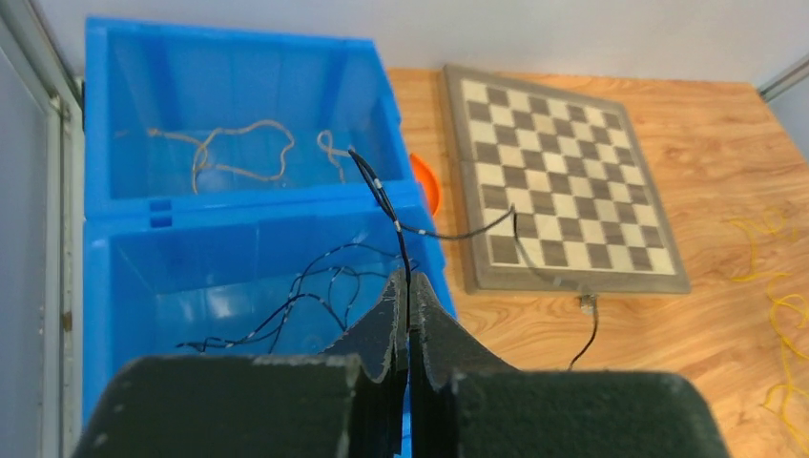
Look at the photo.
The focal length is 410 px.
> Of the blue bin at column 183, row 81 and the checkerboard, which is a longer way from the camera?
checkerboard
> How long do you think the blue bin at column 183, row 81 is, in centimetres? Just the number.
24.6
